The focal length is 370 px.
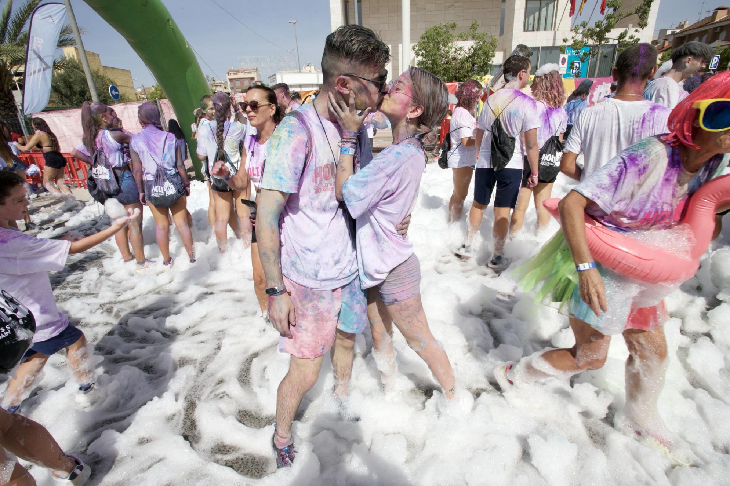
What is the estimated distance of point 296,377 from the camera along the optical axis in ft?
6.13

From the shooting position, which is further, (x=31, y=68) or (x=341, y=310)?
(x=31, y=68)

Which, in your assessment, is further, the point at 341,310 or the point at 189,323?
the point at 189,323

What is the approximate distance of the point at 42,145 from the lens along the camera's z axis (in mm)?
7377

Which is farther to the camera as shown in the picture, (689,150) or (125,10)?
(125,10)

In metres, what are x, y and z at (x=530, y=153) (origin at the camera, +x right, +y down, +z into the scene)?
(1.69, -0.91, 3.76)

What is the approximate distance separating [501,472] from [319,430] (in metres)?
1.09

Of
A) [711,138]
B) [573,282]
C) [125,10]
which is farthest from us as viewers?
[125,10]

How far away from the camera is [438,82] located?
5.80ft

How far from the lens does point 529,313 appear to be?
3.32 metres

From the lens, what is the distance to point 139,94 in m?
56.6

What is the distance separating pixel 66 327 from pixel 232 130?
230 cm

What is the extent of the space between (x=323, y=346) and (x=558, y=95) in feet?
12.9

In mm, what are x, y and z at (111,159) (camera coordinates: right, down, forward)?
(-2962, -976, 4310)

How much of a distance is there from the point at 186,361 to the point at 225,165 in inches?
66.1

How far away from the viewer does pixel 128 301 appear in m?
4.26

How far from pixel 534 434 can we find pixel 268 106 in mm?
3008

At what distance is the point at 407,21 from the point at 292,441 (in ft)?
47.9

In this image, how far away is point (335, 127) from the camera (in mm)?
1695

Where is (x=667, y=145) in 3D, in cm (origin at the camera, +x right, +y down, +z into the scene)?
(133, -43, 162)

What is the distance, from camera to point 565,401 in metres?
2.40

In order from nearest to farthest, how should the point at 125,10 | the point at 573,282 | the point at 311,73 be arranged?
1. the point at 573,282
2. the point at 125,10
3. the point at 311,73

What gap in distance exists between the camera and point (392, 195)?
5.61 feet
